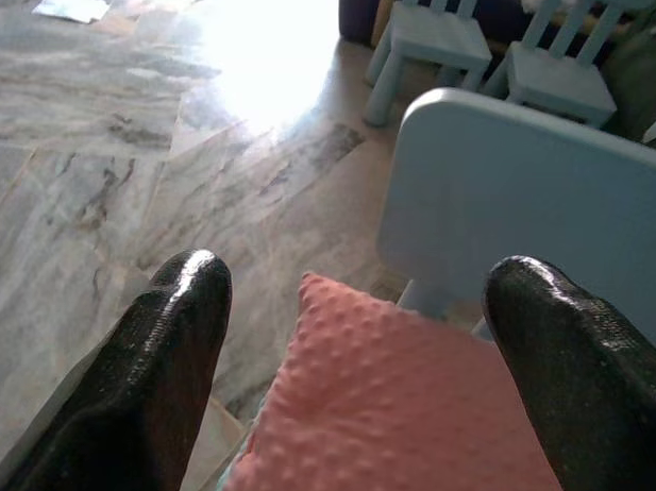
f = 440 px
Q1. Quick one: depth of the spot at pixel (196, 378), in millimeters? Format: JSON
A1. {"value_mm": 80}

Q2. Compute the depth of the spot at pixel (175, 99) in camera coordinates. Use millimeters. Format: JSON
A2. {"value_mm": 1326}

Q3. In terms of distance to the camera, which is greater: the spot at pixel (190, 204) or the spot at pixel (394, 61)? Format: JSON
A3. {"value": "spot at pixel (394, 61)"}

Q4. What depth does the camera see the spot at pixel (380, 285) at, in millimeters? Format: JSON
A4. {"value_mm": 1026}

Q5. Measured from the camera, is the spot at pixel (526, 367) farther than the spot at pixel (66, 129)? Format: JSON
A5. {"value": false}

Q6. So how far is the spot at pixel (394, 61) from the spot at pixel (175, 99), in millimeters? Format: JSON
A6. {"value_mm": 675}

